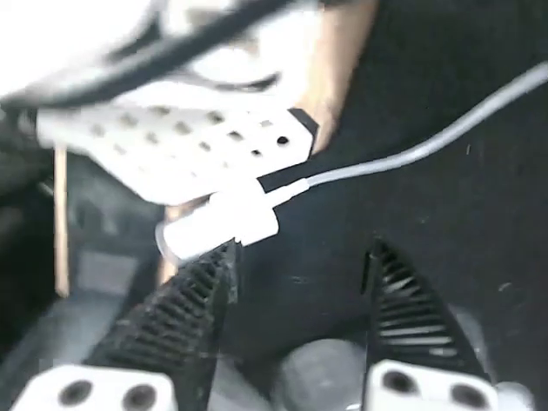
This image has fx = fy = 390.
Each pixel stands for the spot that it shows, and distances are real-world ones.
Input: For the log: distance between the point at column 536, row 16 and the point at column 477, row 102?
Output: Approx. 0.032 m.
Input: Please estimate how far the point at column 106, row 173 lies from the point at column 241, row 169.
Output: Approx. 0.052 m.
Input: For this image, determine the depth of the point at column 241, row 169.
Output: Approx. 0.140 m.
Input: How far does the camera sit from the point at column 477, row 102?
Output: Approx. 0.142 m.
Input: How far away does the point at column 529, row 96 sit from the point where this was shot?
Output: Approx. 0.142 m.
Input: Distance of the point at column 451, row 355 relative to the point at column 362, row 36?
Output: Approx. 0.102 m.
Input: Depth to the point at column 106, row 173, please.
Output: Approx. 0.148 m.
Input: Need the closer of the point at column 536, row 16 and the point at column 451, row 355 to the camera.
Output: The point at column 451, row 355.
